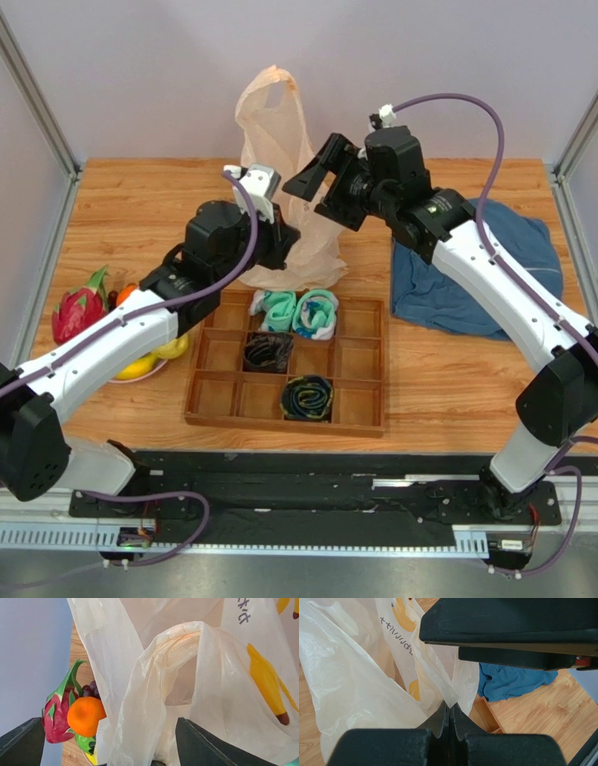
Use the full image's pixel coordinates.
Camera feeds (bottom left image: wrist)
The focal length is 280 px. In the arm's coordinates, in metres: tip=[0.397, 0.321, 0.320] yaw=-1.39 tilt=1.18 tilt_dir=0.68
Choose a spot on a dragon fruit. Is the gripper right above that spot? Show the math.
Dragon fruit: pixel (58, 715)
Going straight down, the gripper lands at: (141, 722)
Gap right in the picture ~ -0.392 m
Gap up in the picture ~ -0.005 m (measured in the arm's xy plane; from this camera angle, the point appears above the landing spot)
Picture right, in the arm's axes = (cos(yaw), sin(yaw)) = (cos(-1.39), sin(-1.39)) = (0.180, -0.984)
Picture up, in the arm's axes = (-sin(yaw), cos(yaw)) = (0.984, 0.180)
Move = gap right * picture right + gap up * picture up = -0.392 * (0.180, -0.984) + (-0.005) * (0.984, 0.180) = (-0.075, 0.385) m
Target = tip + move = (0.397, 0.321) + (-0.075, 0.385) = (0.322, 0.706) m
Length of the move = sqrt((-0.075)**2 + 0.385**2) = 0.392 m
Lined up (within 0.02 m)? 0.392 >= 0.02, so no
